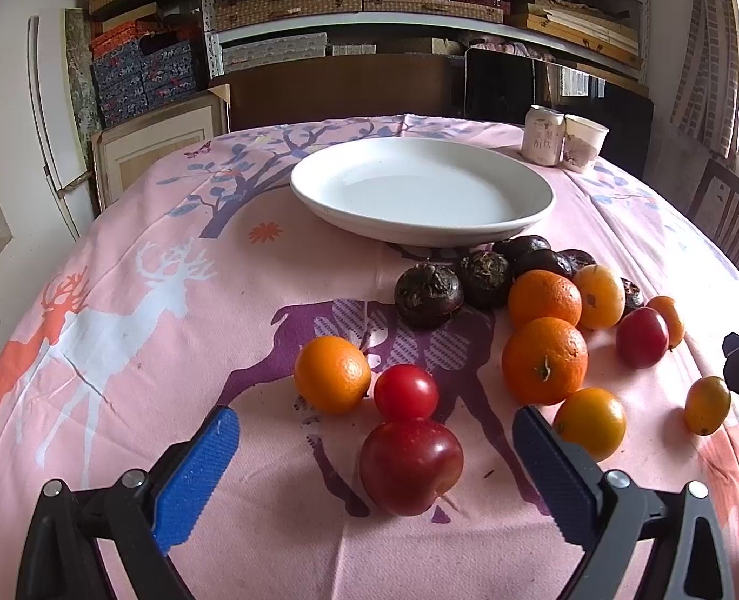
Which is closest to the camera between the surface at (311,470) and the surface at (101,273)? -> the surface at (311,470)
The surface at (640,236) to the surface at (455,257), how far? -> approximately 24.9 cm
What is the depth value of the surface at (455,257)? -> approximately 25.0 cm
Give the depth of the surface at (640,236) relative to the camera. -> approximately 28.4 cm
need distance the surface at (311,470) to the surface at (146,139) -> approximately 137.0 cm
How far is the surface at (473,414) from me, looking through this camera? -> approximately 15.5 cm
